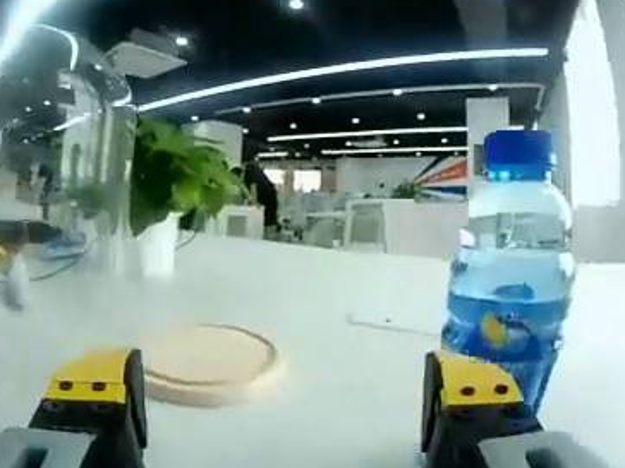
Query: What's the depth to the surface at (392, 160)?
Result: around 209.5 in
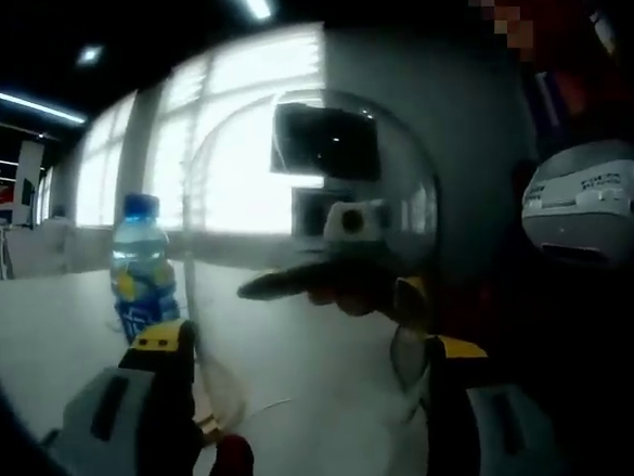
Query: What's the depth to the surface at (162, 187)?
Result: around 67.7 in
